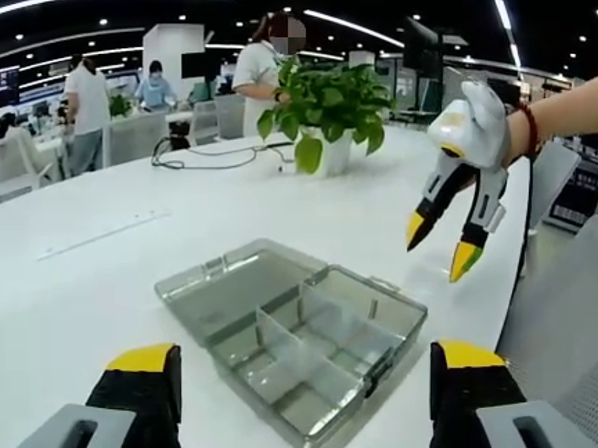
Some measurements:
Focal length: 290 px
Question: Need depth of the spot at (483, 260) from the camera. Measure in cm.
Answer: 38.8

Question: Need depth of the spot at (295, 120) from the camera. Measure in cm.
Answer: 68.8

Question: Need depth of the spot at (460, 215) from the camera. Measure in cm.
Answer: 54.5

